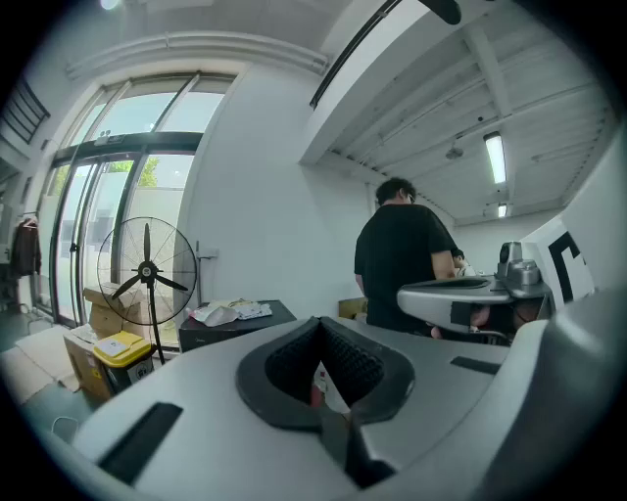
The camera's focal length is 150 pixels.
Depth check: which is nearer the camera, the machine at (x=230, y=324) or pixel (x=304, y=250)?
machine at (x=230, y=324)
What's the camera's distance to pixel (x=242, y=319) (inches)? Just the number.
27.2
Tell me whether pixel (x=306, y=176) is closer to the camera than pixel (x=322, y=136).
no
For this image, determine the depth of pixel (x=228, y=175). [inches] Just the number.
49.6
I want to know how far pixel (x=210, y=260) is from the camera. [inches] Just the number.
45.3
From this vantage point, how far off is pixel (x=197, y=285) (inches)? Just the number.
40.8
